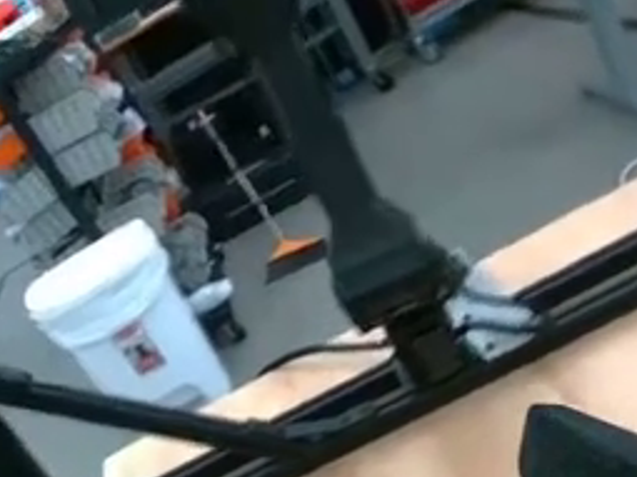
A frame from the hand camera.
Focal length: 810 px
Question: Can you tell me which is farther away, the spot at (395, 123) or the spot at (403, 413)?
Answer: Probably the spot at (395, 123).

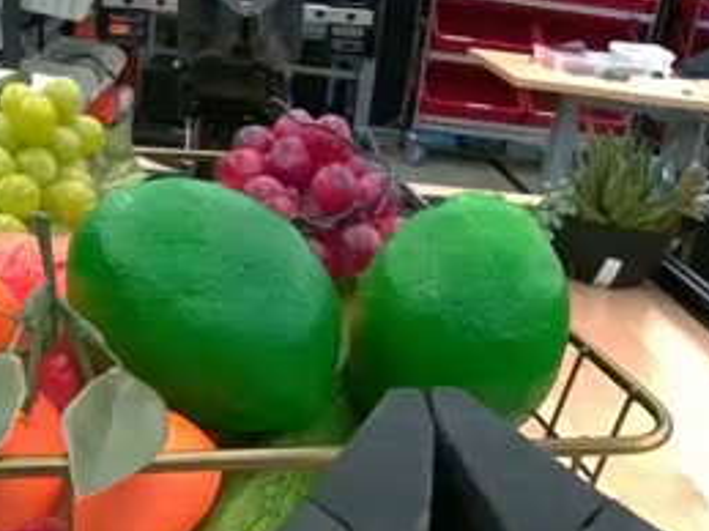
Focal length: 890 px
Question: Can you tell me which is farther away, the spot at (349, 83) or the spot at (554, 357)?
Answer: Probably the spot at (349, 83).

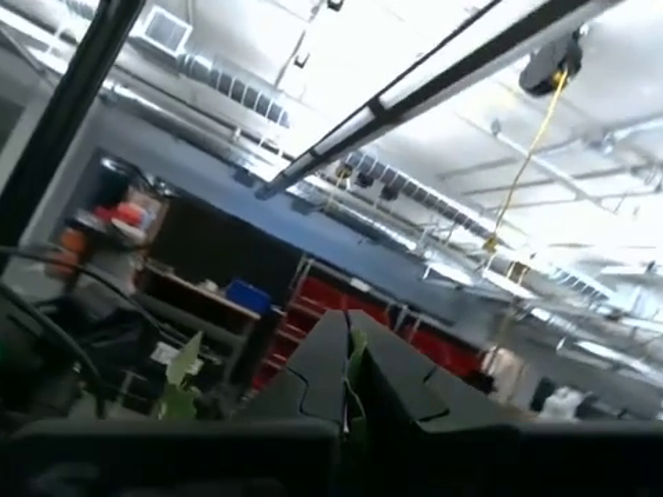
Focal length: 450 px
Question: Can you tell me which is farther away, the spot at (330, 26) or the spot at (36, 29)?
Answer: Probably the spot at (36, 29).

